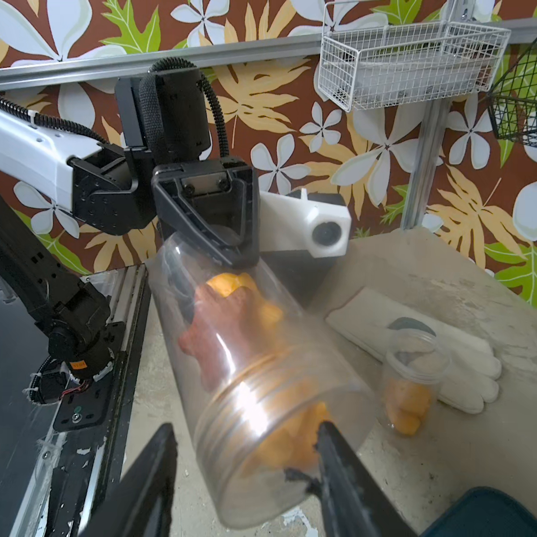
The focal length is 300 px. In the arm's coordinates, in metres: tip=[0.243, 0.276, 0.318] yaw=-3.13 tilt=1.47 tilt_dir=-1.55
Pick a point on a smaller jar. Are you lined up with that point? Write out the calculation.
Smaller jar: pixel (402, 385)
Going straight down, the gripper lands at: (246, 439)
Gap right in the image: about 0.168 m
Gap up in the image: about 0.179 m
Image right, in the arm's axes = (cos(yaw), sin(yaw)) = (cos(-3.13), sin(-3.13)) = (-1.000, -0.012)
Image up, in the arm's axes = (-sin(yaw), cos(yaw)) = (0.012, -1.000)
Move = gap right * image right + gap up * image up = 0.168 * (-1.000, -0.012) + 0.179 * (0.012, -1.000) = (-0.166, -0.181) m
New position = tip + move = (0.243, 0.276) + (-0.166, -0.181) = (0.077, 0.095) m
Length of the move = sqrt((-0.166)^2 + (-0.181)^2) = 0.246 m
Lined up (within 0.02 m)? 0.246 >= 0.02, so no
